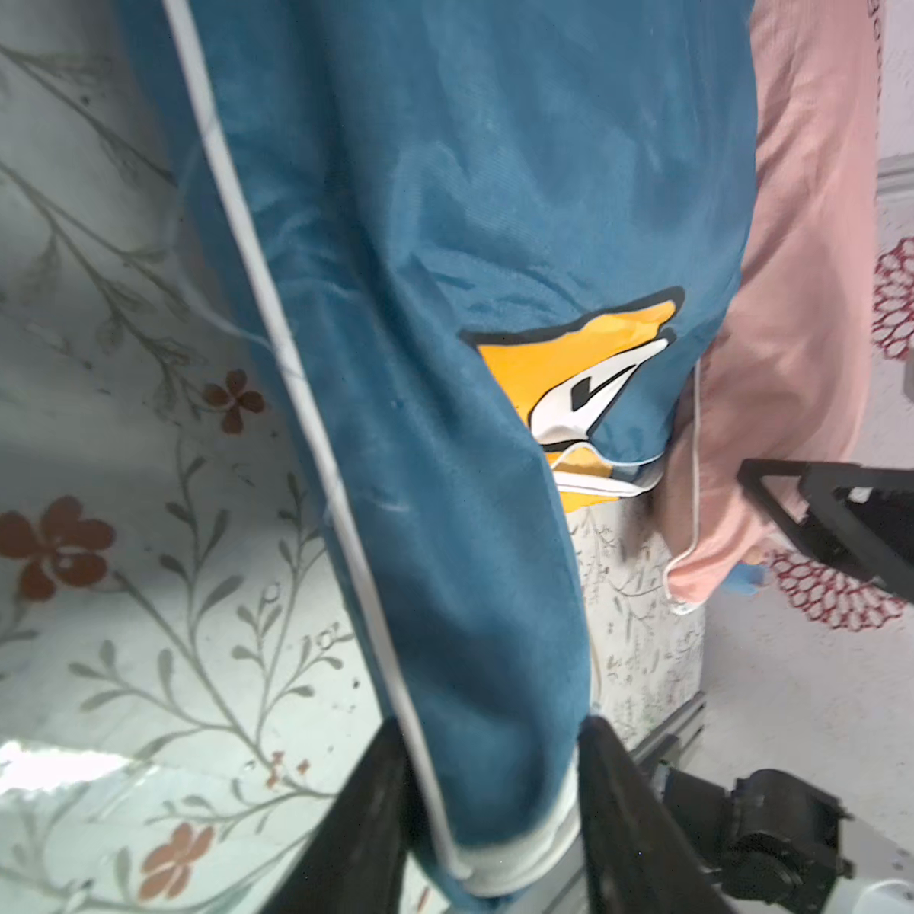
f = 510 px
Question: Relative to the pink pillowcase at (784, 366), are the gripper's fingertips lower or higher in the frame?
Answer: Lower.

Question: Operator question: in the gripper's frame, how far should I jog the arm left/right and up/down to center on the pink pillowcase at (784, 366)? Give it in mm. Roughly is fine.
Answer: Right 190 mm, then down 26 mm.

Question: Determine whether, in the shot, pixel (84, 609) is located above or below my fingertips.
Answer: Above.

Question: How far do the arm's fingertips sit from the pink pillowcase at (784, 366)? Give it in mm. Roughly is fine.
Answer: 348 mm.

